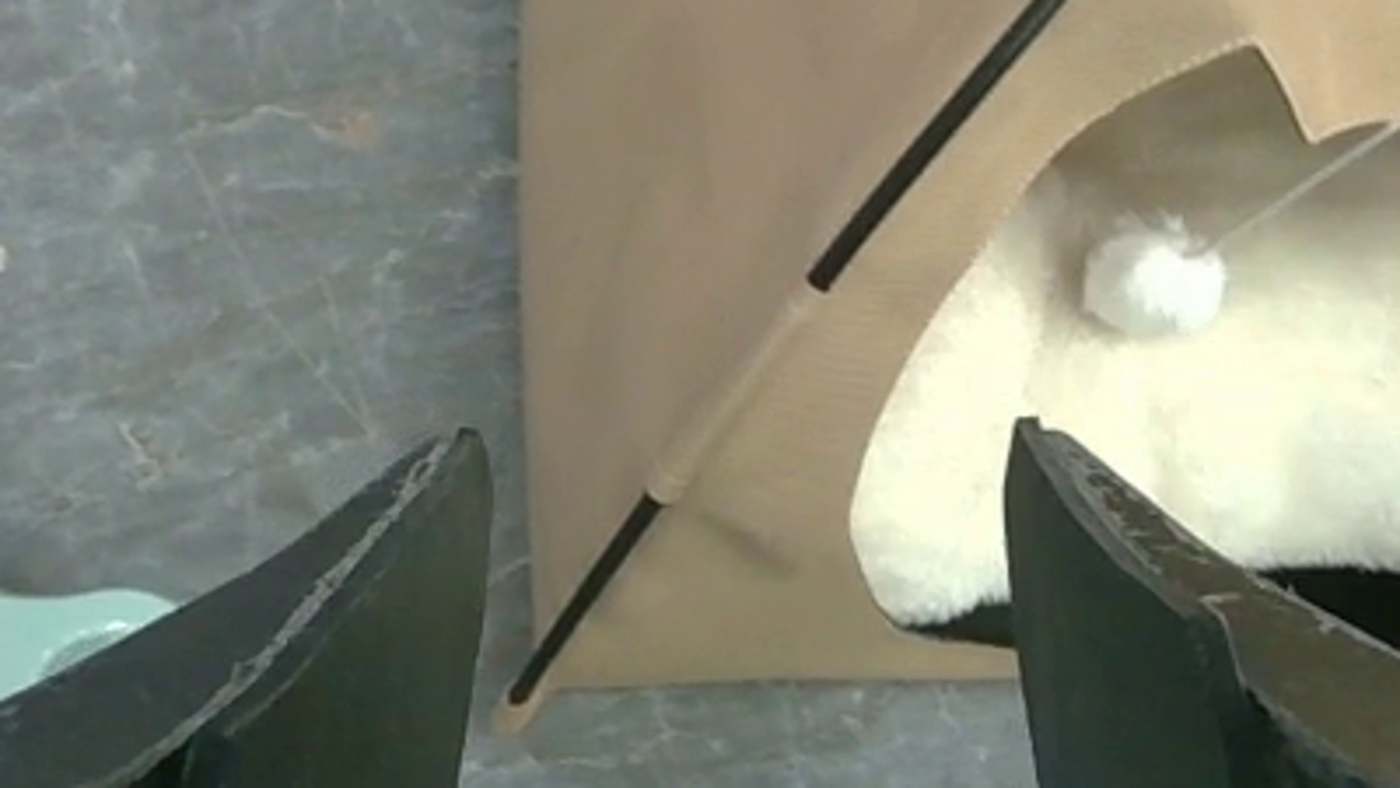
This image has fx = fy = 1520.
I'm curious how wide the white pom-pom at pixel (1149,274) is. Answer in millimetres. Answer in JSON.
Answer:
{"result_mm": 41}
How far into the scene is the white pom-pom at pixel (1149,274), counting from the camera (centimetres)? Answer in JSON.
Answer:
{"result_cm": 44.8}
